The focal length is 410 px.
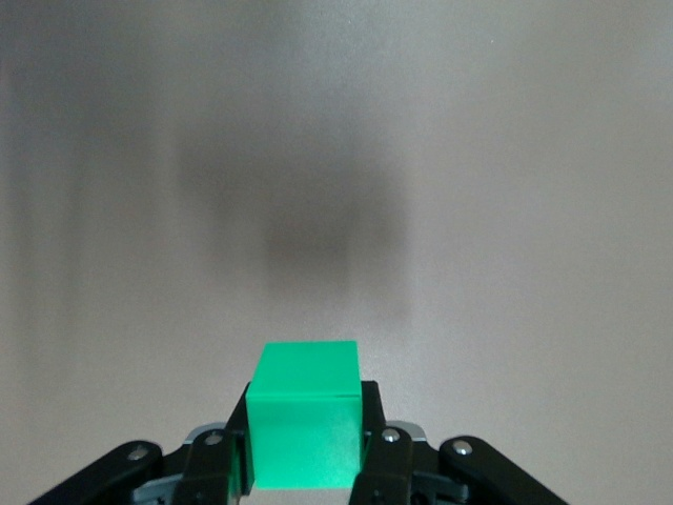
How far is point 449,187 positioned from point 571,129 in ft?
0.285

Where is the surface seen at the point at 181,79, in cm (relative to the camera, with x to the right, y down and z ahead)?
(-10.0, -11.1, 25.6)

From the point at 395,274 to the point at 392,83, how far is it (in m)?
0.121

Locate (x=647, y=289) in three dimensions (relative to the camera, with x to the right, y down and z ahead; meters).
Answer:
(0.198, 0.023, 0.259)

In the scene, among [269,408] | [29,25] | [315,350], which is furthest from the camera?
[29,25]

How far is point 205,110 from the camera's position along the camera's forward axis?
0.256 meters

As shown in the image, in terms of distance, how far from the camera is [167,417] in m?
0.260

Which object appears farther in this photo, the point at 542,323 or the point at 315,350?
the point at 542,323

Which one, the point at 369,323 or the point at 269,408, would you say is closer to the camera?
the point at 269,408

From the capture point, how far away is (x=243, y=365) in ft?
0.851

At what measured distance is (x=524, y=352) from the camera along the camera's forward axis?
0.259 meters

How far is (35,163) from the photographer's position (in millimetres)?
256

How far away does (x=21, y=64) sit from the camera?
0.255 m

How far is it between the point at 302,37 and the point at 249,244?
0.136 metres

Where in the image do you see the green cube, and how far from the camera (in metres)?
(308,412), 0.122 metres

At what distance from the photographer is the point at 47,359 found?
0.258 m

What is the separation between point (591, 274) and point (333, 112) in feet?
0.638

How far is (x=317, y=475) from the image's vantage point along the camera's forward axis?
0.125 metres
